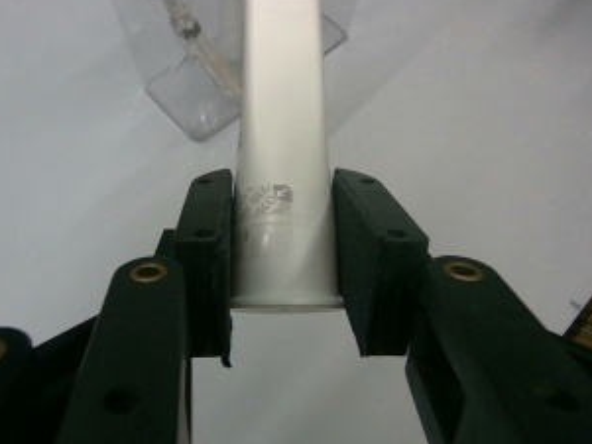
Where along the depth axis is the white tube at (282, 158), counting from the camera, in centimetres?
8.8 centimetres
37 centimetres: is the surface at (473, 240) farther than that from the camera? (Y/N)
N
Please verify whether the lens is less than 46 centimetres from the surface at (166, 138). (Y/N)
Y
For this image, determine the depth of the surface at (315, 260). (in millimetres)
91 millimetres
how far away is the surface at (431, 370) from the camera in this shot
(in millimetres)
75 millimetres
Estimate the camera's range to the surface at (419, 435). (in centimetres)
19.6 centimetres
